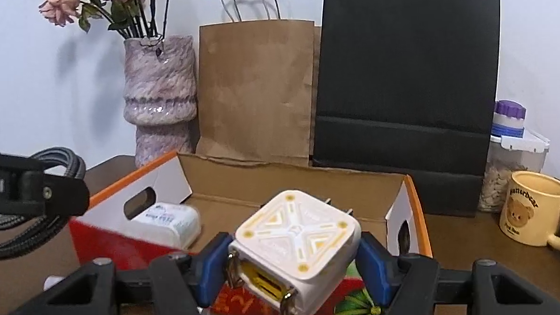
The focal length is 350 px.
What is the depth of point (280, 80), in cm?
54.0
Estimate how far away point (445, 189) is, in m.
0.475
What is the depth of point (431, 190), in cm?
48.1
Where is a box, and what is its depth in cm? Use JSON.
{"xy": [412, 194], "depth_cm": 37.4}
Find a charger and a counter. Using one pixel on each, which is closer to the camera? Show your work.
Charger: at (299, 248), depth ≈ 12.0 cm
Counter: at (466, 245), depth ≈ 40.2 cm
Comparison: 12.0 < 40.2
Answer: charger
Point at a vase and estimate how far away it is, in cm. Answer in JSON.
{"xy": [160, 105], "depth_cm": 54.2}
